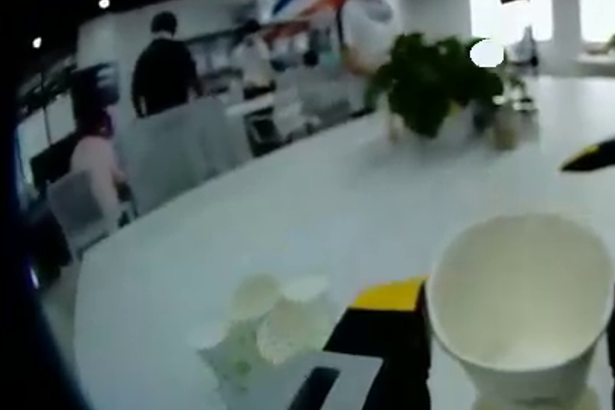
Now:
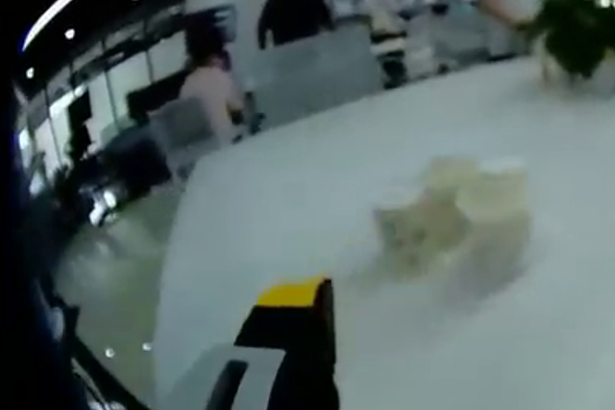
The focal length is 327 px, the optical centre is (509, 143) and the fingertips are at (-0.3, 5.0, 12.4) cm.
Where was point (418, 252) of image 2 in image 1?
[246, 383]
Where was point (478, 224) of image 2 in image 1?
[277, 365]
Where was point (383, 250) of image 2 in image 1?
[217, 380]
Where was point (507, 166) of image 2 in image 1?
[305, 291]
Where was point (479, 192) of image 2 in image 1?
[280, 324]
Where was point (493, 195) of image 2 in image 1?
[291, 327]
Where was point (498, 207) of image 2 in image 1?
[293, 343]
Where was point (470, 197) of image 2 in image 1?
[271, 331]
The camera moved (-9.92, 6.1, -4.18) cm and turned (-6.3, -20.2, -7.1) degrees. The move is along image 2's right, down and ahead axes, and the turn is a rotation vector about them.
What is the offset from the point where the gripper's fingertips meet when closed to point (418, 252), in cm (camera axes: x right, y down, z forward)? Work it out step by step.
In image 1: (246, 383)
Lens distortion: too large to triangulate
Depth by eye ≈ 29.6 cm
Right of the camera ≈ -8.8 cm
Down from the camera ≈ 10.6 cm
From the fingertips = (right, down, depth) - fingertips = (-8.8, 10.6, 29.6) - (-0.3, 5.0, 12.4) = (-8.5, 5.6, 17.2) cm
Would closing now pinch that exact spot? no
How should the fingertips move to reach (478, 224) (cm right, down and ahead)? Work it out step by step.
In image 1: (277, 365)
Lens distortion: too large to triangulate
Depth by eye ≈ 26.5 cm
Right of the camera ≈ -2.6 cm
Down from the camera ≈ 6.8 cm
From the fingertips = (right, down, depth) - fingertips = (-2.6, 6.8, 26.5) - (-0.3, 5.0, 12.4) = (-2.3, 1.8, 14.1) cm
Would closing now pinch that exact spot? no
